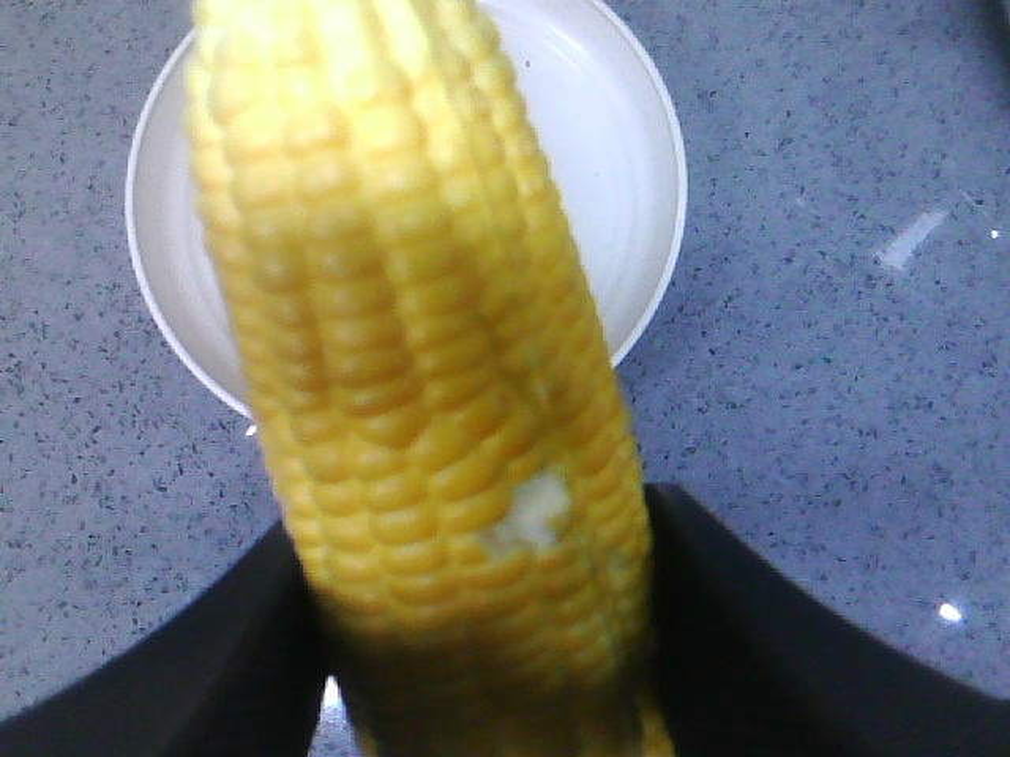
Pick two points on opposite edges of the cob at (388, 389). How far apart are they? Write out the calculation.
True span ≈ 4.1 cm
Edges: (258, 426), (600, 330)
Apparent span = √((600 − 258)² + (426 − 330)²) = 355 px
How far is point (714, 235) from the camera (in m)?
0.29
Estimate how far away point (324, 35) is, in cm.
7.5
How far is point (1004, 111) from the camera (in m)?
0.30
